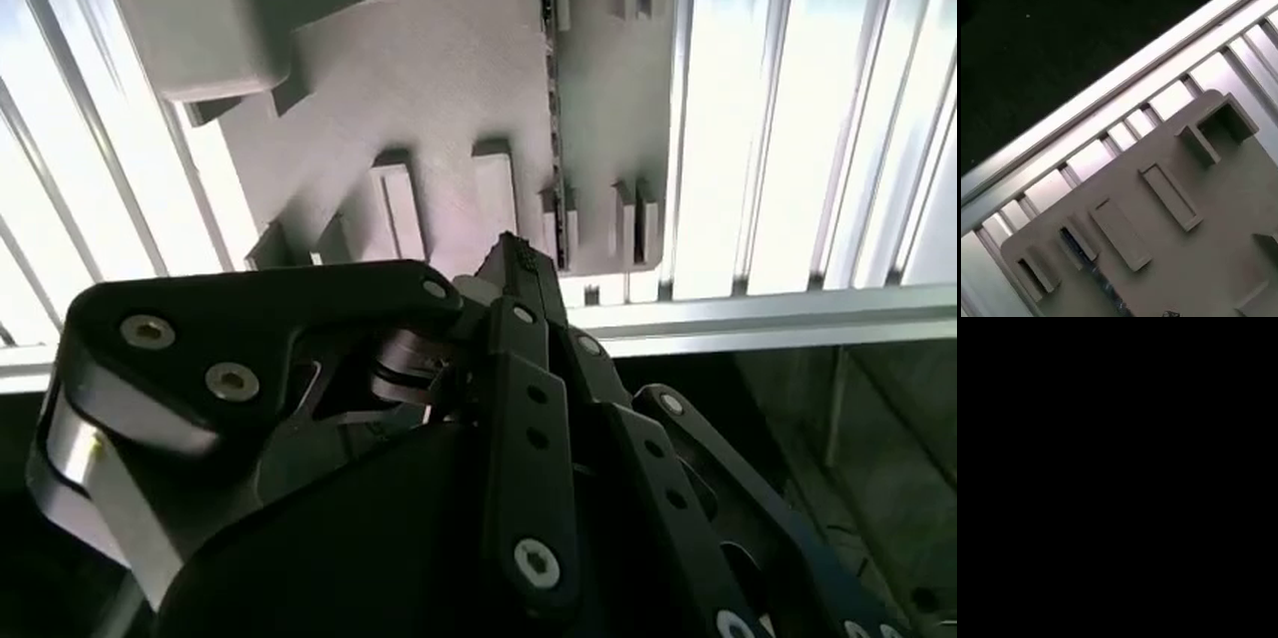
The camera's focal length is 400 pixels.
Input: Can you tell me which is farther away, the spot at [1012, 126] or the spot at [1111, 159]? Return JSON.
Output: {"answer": "spot at [1012, 126]"}
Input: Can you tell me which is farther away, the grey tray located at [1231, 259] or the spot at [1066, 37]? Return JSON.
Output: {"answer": "spot at [1066, 37]"}
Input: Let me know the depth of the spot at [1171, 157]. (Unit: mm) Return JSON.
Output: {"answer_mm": 301}
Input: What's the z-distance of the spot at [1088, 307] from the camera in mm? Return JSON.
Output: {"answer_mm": 289}
